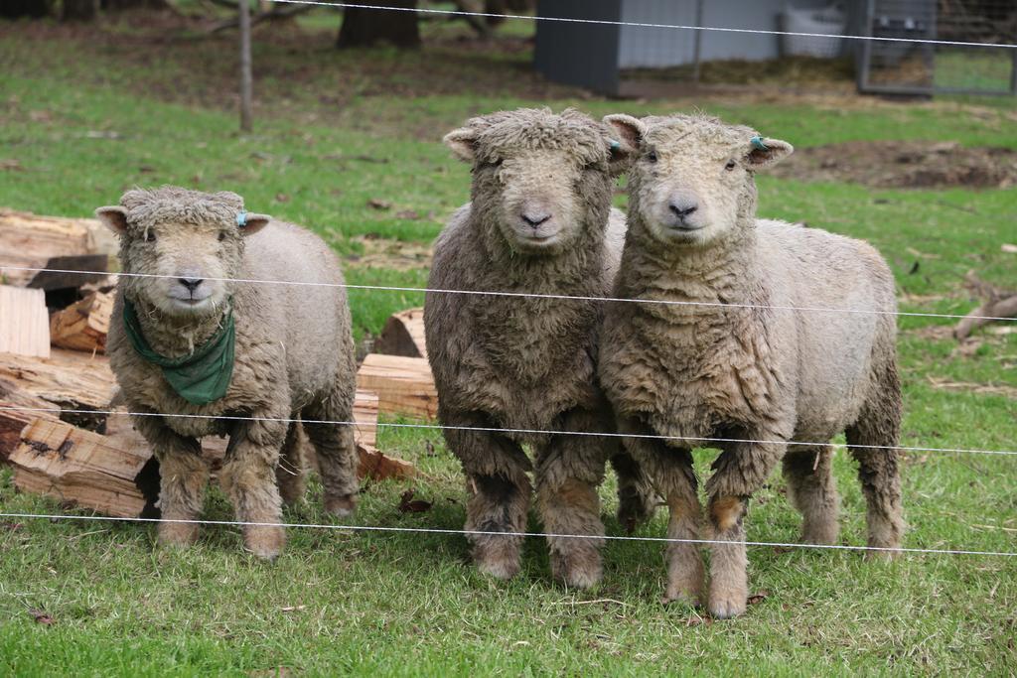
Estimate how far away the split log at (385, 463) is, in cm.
1414.1
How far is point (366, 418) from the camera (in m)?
14.52
